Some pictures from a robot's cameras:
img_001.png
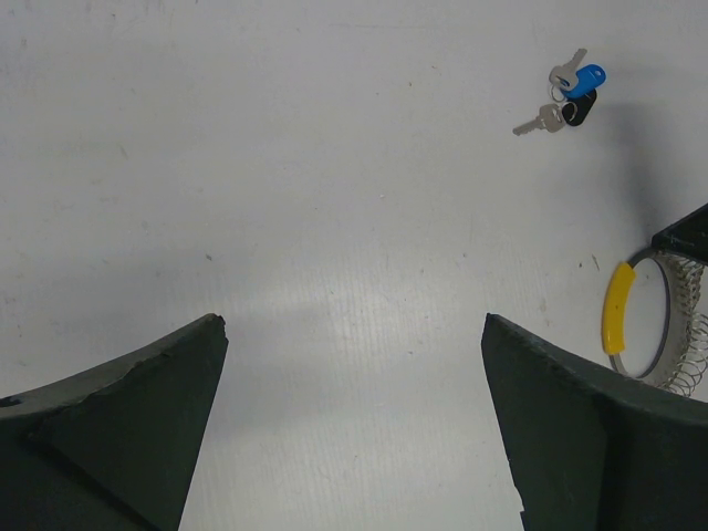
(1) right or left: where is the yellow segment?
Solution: right
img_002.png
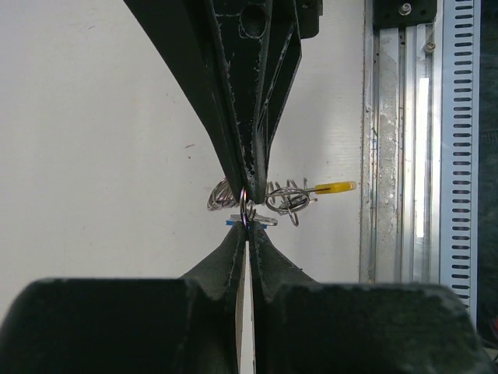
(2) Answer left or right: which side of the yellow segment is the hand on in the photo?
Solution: left
